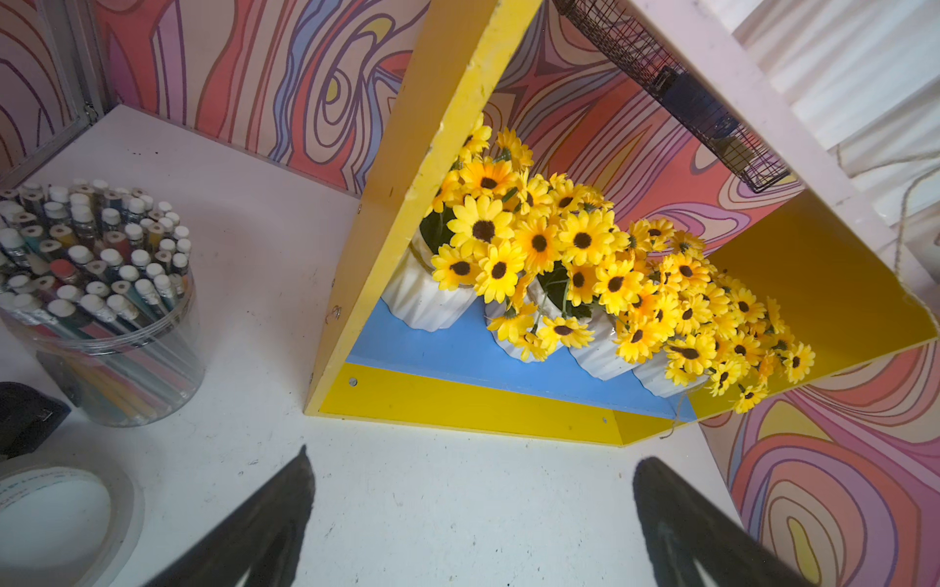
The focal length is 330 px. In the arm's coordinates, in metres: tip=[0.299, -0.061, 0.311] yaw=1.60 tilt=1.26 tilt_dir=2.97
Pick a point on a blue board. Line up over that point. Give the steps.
Blue board: at (441, 347)
Spot straight below the gripper: (291, 564)
Offset right in the image ~ 0.059 m
Offset up in the image ~ 0.145 m
Image right, in the arm's axes = (cos(yaw), sin(yaw)) = (cos(1.60), sin(1.60)) = (-0.029, 1.000)
Image up, in the arm's axes = (-sin(yaw), cos(yaw)) = (-1.000, -0.029)
Move = offset right * image right + offset up * image up = 0.059 * (-0.029, 1.000) + 0.145 * (-1.000, -0.029) = (-0.147, 0.055) m
New position = tip + move = (0.299, -0.061) + (-0.147, 0.055) = (0.152, -0.006) m
Distance to move = sqrt((-0.147)**2 + 0.055**2) = 0.157 m
Lined up before moving (within 0.02 m)? 0.157 >= 0.02, so no
